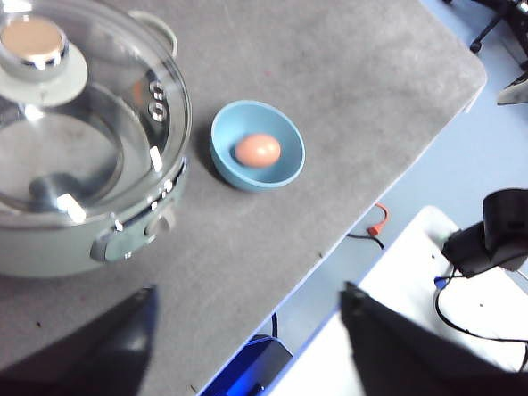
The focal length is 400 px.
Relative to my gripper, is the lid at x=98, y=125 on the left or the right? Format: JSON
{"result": "left"}
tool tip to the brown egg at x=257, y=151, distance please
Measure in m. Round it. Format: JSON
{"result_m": 0.36}
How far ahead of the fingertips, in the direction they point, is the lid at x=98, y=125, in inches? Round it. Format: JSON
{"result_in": 13}
